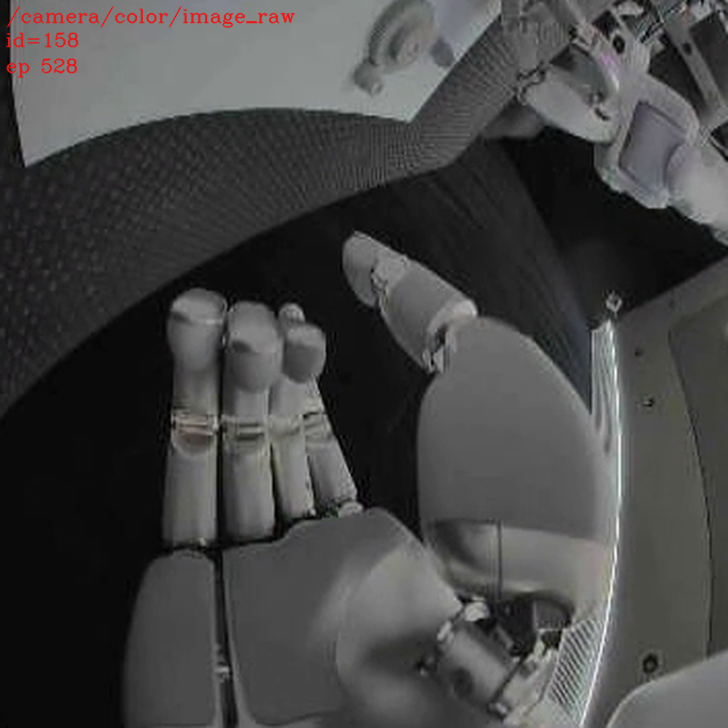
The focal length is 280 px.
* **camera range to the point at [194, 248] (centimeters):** 22.2
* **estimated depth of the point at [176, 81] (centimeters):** 9.0
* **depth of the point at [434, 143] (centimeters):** 45.7
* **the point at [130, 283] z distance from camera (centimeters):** 17.9
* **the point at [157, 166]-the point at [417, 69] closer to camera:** point at [157, 166]
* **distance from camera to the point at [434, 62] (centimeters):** 22.4
